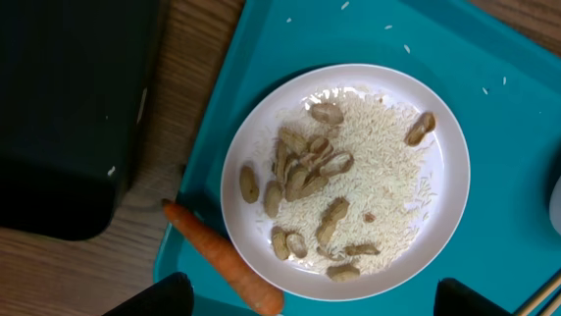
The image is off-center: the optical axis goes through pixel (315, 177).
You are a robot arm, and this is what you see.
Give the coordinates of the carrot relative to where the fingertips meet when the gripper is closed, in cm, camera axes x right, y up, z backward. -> (-3.9, -5.7, -15.0)
